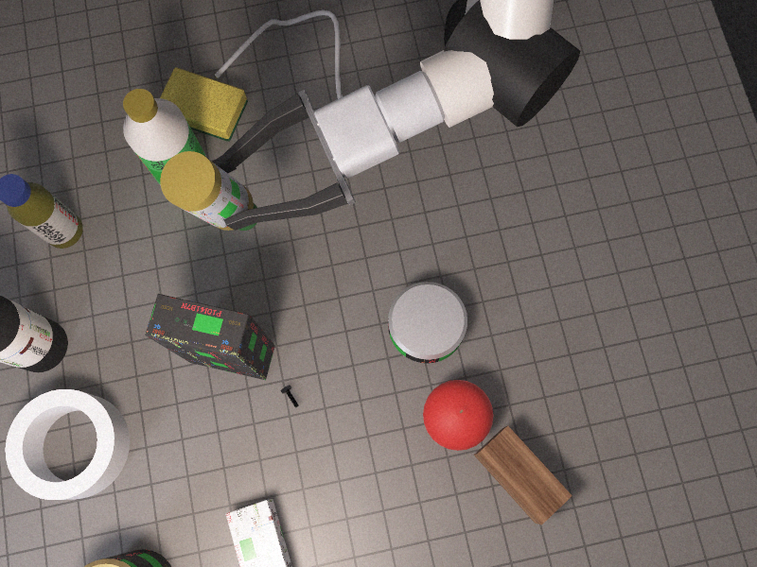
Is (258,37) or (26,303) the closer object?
(26,303)

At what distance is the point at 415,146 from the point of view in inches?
35.72

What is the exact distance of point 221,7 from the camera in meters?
0.958

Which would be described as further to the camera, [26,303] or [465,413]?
[26,303]

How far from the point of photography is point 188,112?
892 millimetres

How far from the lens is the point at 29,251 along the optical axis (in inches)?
34.67

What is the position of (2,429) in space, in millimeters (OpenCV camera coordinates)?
(-406, 158, 830)

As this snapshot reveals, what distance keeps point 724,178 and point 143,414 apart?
710 mm

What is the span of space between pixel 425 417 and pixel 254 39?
19.89 inches

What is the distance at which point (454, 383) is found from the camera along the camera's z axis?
0.785 m

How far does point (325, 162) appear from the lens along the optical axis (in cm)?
90.4

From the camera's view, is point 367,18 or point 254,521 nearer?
point 254,521

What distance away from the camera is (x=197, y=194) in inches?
23.76

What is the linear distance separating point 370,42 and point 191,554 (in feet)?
2.041

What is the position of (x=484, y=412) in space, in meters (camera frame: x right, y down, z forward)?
(0.106, 0.129, 0.769)

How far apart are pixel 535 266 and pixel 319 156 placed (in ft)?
0.924

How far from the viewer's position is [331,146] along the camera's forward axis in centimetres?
64.7
